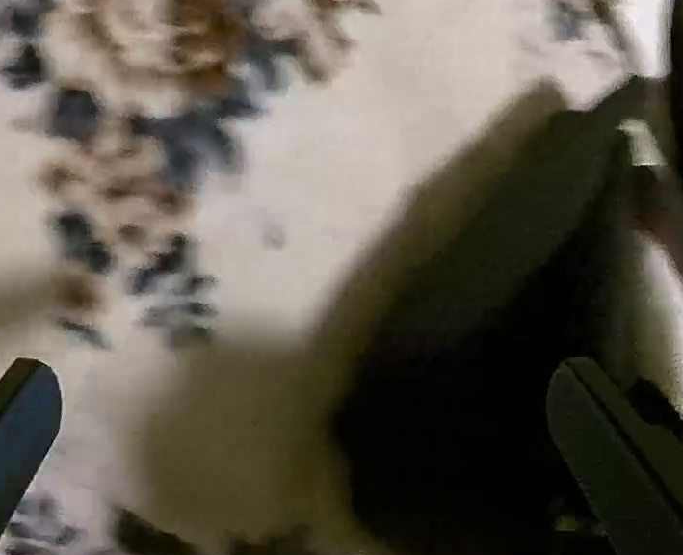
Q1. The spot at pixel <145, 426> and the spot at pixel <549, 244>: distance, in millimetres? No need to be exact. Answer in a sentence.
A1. It's about 200 mm.

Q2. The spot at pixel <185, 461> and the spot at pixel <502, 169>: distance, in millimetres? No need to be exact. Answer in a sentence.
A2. It's about 230 mm.

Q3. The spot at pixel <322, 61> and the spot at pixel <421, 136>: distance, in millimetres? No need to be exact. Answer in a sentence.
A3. It's about 66 mm.

